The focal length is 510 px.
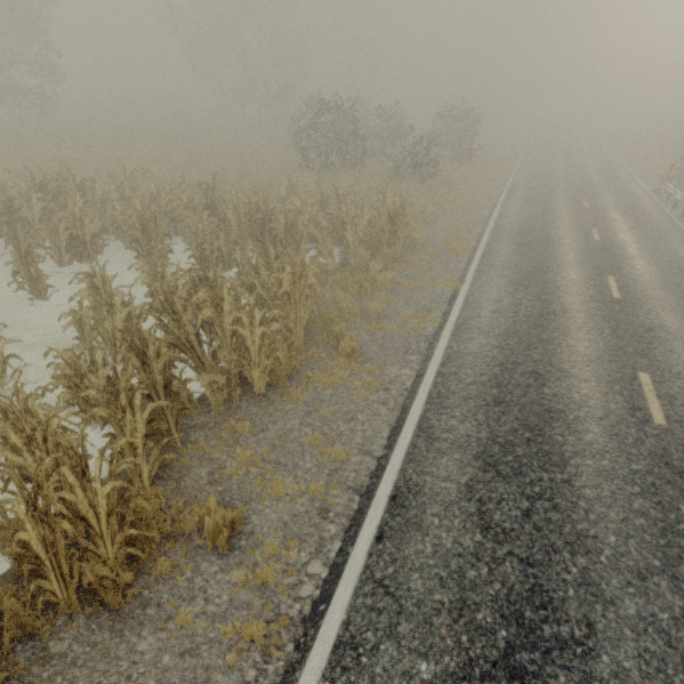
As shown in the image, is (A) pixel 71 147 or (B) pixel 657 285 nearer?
(B) pixel 657 285

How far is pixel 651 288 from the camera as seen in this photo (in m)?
13.7

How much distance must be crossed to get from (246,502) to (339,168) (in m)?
24.6

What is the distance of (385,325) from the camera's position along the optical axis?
11.1 meters

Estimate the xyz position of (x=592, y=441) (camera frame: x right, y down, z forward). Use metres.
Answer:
(3.63, 1.47, 7.35)

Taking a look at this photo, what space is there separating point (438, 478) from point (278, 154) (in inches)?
1139

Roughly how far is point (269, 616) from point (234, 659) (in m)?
0.54

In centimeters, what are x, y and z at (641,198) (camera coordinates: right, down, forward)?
(1488, -700, 2621)

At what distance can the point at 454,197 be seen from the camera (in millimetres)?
24269

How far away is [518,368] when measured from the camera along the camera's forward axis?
9.32 meters

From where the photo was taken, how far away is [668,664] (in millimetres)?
4371

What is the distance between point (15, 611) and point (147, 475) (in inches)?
79.0

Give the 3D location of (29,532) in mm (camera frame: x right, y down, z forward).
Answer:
(-2644, 1622, 4184)

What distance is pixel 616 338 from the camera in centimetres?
1068

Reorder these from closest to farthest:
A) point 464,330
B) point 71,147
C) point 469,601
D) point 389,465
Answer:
1. point 469,601
2. point 389,465
3. point 464,330
4. point 71,147

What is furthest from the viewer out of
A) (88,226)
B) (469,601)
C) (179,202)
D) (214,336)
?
(179,202)

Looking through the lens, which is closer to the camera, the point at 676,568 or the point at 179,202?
the point at 676,568

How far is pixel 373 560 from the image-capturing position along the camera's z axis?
210 inches

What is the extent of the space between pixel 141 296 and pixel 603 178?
94.1 feet

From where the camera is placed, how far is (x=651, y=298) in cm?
1303

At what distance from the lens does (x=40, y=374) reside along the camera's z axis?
32.9ft
